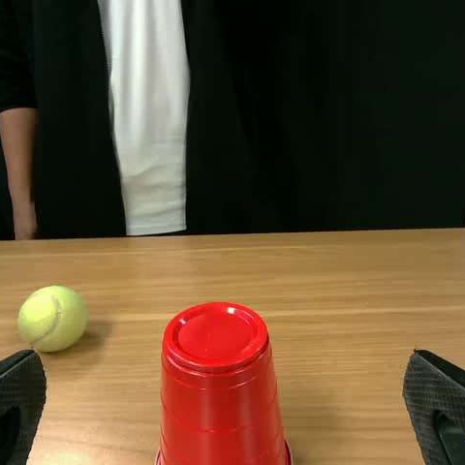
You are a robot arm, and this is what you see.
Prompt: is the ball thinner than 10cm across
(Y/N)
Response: Y

